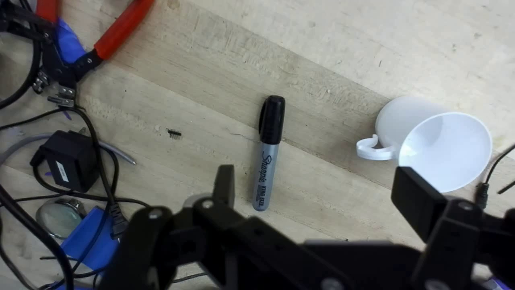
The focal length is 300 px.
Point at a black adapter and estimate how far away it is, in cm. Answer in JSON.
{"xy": [73, 160], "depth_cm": 30.9}
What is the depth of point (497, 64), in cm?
29.2
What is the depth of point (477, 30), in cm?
28.2
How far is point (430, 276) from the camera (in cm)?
7.2
